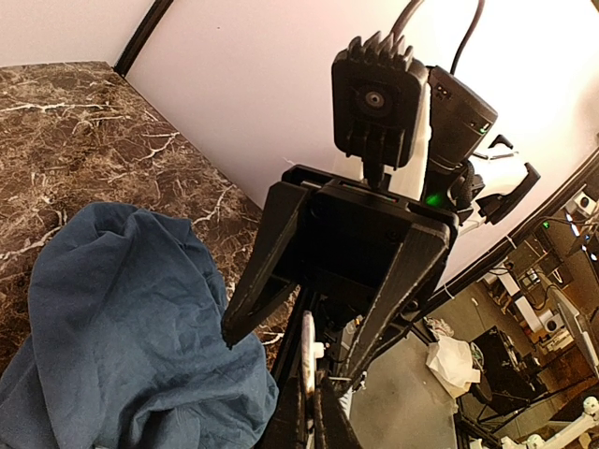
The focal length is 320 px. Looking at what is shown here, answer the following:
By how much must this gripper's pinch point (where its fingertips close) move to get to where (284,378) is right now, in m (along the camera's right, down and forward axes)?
(-0.017, 0.173, 0.339)

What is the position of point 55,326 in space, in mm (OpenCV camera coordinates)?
(-185, 81, 191)

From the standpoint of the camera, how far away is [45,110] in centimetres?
40.1

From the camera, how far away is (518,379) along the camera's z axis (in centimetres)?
272.2

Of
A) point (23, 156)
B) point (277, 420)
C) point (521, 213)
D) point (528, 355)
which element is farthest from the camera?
point (528, 355)

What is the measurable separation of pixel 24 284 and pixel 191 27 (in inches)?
25.08

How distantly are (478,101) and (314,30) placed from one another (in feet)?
1.702

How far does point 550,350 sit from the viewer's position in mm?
3491

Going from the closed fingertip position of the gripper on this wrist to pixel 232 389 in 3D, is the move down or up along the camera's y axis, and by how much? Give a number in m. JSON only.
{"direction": "down", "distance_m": 0.113}

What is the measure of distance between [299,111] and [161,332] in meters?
0.508

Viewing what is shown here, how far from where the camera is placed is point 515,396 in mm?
2653

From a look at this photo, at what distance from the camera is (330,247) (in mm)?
179

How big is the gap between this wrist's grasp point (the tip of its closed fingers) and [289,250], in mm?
85

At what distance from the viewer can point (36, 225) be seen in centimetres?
29.4

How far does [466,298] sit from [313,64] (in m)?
5.176

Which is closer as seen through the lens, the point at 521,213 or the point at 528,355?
the point at 521,213

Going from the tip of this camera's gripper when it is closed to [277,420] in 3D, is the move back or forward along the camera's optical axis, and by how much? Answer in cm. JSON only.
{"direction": "back", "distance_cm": 2.6}

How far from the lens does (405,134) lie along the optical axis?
121 mm

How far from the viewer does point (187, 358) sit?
0.313 meters

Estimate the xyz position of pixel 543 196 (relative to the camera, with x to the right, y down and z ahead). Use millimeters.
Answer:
(573, -59, 587)

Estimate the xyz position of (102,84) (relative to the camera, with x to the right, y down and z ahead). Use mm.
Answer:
(-419, -300, 567)

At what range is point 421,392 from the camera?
0.640 meters

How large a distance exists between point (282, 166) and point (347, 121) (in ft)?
1.903

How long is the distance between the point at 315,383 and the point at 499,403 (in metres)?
3.922

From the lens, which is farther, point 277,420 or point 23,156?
point 23,156

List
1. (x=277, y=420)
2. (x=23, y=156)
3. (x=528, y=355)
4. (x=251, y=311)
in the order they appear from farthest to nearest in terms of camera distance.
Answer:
1. (x=528, y=355)
2. (x=23, y=156)
3. (x=251, y=311)
4. (x=277, y=420)
